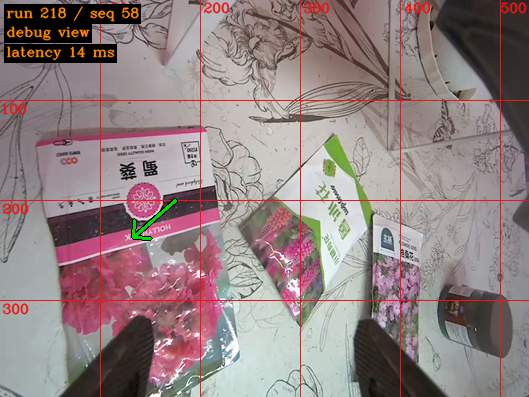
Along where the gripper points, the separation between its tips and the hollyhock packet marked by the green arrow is 9.2 cm.
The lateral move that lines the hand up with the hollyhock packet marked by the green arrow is 8.2 cm left.
